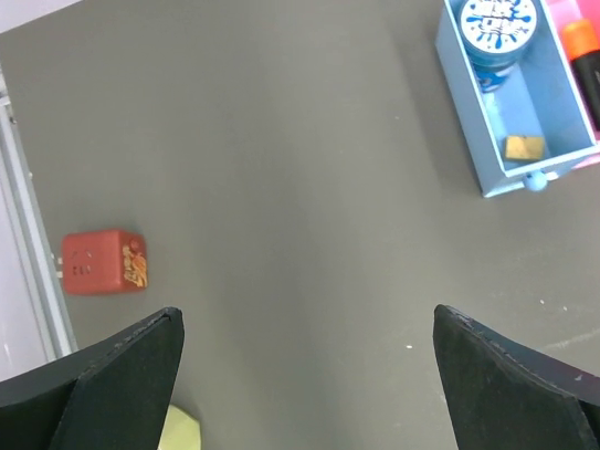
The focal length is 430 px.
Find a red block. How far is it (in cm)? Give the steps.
Position in the image: (104, 261)
Opposite edges: (103, 230), (106, 293)
Span in pixels = √((106 - 103)² + (293 - 230)²) = 63 px
Real span ≈ 5.7 cm
Distance = focal length · real span / span in pixels = 430 · 5.7 / 63 = 38.9 cm
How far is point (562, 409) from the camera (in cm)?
7.2
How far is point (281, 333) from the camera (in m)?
0.421
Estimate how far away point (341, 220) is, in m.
0.426
